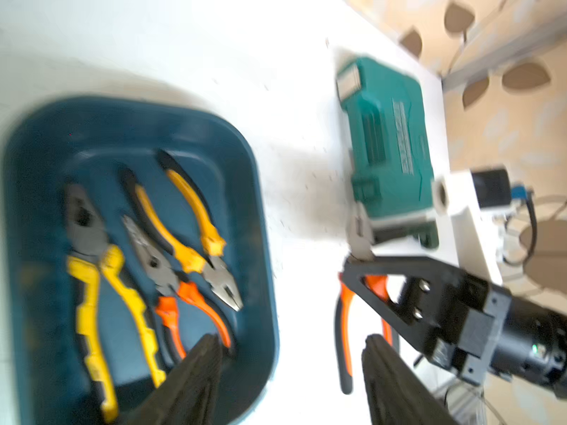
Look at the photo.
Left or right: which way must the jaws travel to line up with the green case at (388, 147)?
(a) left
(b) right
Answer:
b
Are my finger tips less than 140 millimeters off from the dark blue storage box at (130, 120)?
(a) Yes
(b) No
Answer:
b
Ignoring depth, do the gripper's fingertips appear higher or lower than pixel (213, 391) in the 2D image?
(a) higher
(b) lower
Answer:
a
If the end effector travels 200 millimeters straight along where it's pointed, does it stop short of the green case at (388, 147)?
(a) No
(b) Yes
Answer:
b
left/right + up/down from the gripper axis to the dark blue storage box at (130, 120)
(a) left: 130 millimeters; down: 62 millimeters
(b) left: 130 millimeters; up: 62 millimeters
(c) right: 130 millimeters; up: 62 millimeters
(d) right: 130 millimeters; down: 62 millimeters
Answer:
b
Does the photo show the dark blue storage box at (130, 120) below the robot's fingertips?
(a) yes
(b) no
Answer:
b
